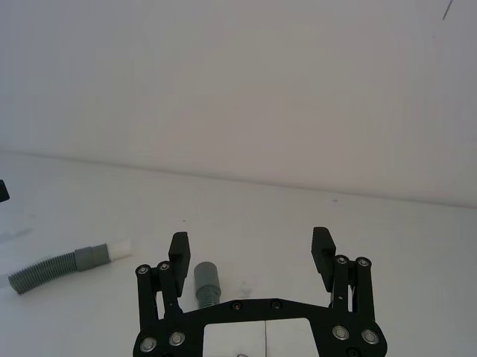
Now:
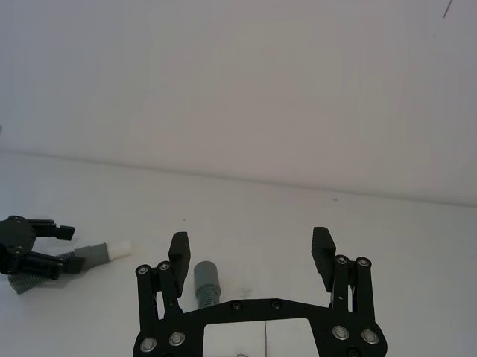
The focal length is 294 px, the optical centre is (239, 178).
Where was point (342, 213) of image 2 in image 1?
[342, 213]
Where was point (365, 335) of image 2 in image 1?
on the gripper
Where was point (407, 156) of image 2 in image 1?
[407, 156]
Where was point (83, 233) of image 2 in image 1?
[84, 234]
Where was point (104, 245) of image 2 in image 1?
[105, 245]
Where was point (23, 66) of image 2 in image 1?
[24, 67]
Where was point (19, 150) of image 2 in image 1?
[20, 151]
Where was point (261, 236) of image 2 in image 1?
[261, 237]
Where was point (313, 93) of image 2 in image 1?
[313, 93]
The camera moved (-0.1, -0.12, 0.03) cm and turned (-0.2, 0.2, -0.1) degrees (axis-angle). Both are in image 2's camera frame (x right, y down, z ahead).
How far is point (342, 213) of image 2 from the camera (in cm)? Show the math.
Same point in image 1: (342, 213)
Lens distortion: small
Without the rotation = (342, 213) rotated by (0.2, -0.2, 0.1) degrees = (341, 212)
Shift in x = 341 - 342 = -1 px, too small to triangulate
Depth by eye ≈ 48.9 cm
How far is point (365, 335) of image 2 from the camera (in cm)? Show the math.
Same point in image 1: it moves with the camera, so can't triangulate
Depth by eye ≈ 10.1 cm
